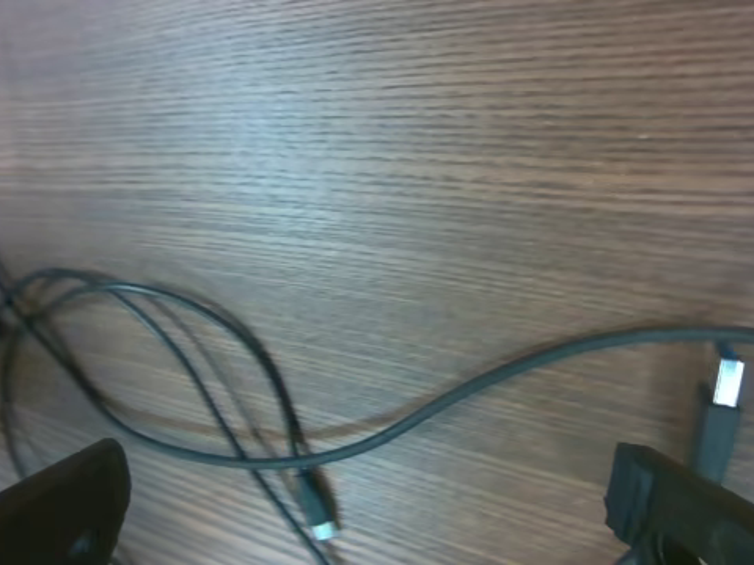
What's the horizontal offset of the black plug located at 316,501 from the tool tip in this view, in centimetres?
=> left 2.4 cm
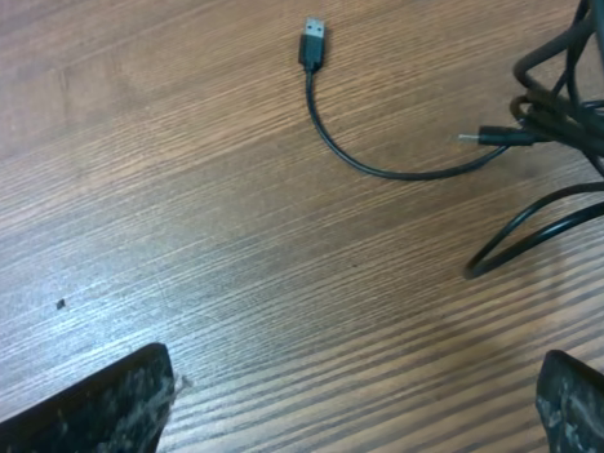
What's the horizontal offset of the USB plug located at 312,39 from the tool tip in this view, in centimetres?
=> left 2.8 cm
